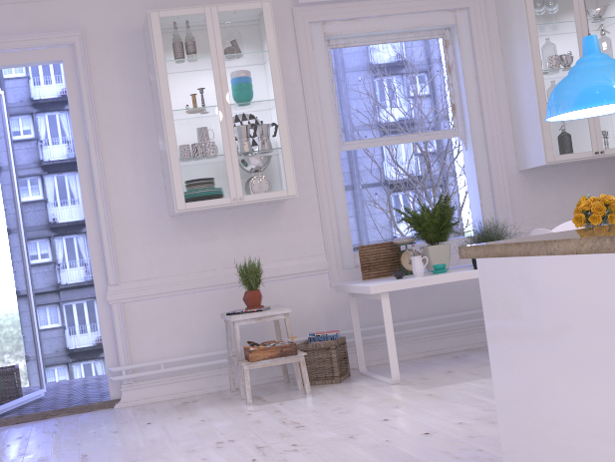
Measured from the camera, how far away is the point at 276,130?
585cm

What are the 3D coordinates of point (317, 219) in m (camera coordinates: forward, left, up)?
(6.31, -0.07, 0.08)

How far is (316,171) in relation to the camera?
6310 millimetres

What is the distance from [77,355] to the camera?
29.7ft

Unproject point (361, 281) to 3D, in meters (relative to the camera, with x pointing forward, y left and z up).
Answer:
(5.90, -0.35, -0.34)

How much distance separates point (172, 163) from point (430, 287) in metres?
2.12

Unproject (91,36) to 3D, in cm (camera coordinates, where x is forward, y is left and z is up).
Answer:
(596, 147, 132)

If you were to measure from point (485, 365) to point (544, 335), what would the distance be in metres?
3.04

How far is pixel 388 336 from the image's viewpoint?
537 cm

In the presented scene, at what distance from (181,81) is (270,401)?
2119 millimetres

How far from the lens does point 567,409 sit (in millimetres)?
2631

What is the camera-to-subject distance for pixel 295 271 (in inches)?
245

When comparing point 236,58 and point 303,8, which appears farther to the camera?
point 303,8

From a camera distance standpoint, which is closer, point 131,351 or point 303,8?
point 131,351

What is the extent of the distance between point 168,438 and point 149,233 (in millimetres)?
1789

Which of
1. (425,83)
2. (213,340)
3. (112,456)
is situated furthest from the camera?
(425,83)

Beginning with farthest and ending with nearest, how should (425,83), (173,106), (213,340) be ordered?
(425,83) → (213,340) → (173,106)

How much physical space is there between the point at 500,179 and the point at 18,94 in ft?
16.7

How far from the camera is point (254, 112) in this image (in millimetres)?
5821

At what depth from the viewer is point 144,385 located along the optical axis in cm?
592

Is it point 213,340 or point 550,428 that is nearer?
point 550,428

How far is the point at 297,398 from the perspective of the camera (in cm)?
533

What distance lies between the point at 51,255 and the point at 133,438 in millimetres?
4705
